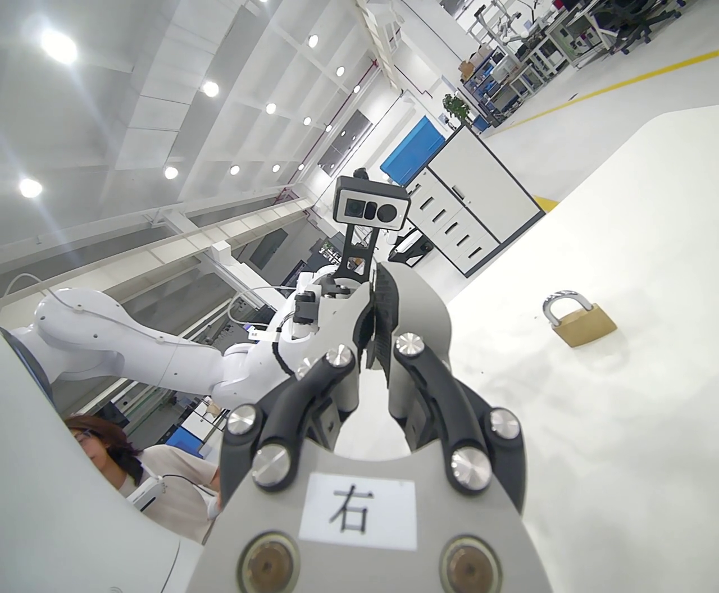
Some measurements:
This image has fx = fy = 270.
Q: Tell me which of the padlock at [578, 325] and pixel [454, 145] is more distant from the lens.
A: pixel [454, 145]
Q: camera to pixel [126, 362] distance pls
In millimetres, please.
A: 426 millimetres
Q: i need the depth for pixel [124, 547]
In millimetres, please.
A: 267 millimetres
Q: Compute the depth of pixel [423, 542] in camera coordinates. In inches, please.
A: 2.0 inches
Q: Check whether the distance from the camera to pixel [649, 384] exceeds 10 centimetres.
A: yes
